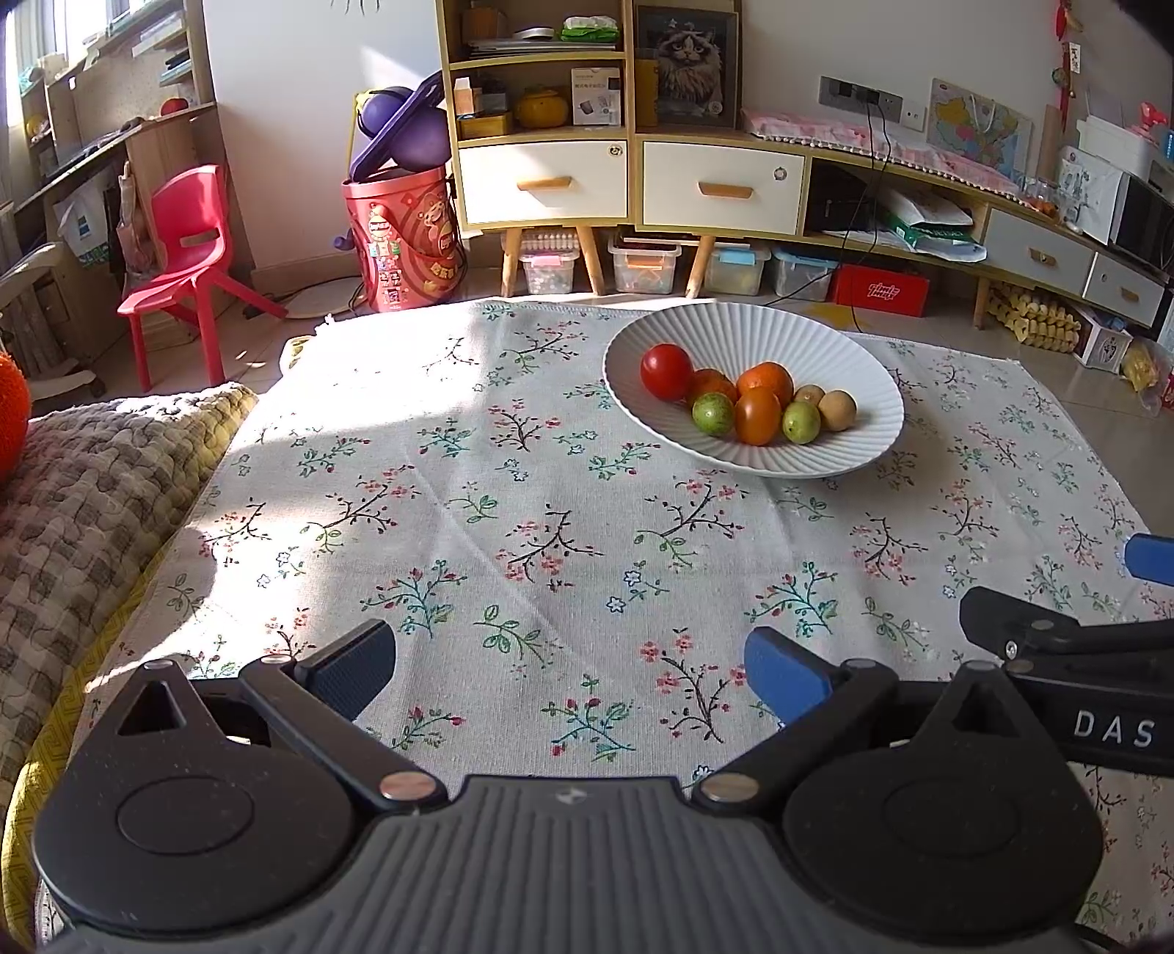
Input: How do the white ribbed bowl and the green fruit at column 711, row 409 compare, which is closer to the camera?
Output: The green fruit sits closer.
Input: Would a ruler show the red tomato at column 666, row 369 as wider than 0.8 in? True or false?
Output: True
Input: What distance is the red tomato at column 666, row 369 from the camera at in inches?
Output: 13 in or so.
